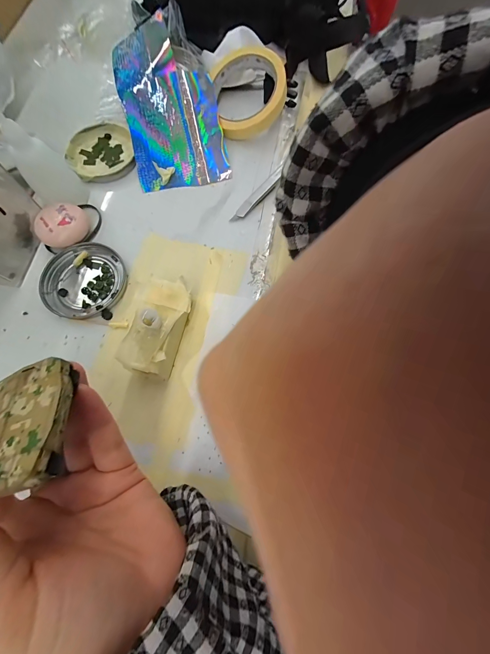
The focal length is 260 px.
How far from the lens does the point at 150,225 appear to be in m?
0.280

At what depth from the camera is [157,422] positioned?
0.221 metres

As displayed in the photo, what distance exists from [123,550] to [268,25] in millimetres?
578

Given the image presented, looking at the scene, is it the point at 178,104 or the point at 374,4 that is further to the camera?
the point at 374,4

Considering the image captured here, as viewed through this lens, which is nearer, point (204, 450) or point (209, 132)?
point (204, 450)

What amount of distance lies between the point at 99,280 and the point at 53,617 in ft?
0.771

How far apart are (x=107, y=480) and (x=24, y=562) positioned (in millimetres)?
48

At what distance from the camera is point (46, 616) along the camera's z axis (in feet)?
0.297

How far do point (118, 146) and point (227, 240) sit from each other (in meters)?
0.187

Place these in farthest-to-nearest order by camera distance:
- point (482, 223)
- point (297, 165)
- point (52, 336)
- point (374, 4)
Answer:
point (374, 4), point (52, 336), point (297, 165), point (482, 223)

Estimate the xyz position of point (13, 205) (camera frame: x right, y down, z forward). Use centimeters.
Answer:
(-22.2, -11.6, 25.0)

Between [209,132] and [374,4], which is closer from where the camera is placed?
[209,132]

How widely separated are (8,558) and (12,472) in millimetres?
32

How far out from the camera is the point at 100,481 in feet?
0.469

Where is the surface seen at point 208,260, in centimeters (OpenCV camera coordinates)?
(-3.8, -6.9, 26.9)

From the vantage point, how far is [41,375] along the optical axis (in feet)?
0.363

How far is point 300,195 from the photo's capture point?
90mm

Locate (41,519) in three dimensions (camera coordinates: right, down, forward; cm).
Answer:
(-10.2, 9.6, 13.0)

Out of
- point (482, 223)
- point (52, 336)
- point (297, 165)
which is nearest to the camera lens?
point (482, 223)

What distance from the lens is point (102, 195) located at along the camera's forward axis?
0.956 ft

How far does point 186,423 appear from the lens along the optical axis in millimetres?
222

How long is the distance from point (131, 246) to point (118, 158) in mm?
126

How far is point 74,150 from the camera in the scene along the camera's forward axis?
30.4 cm
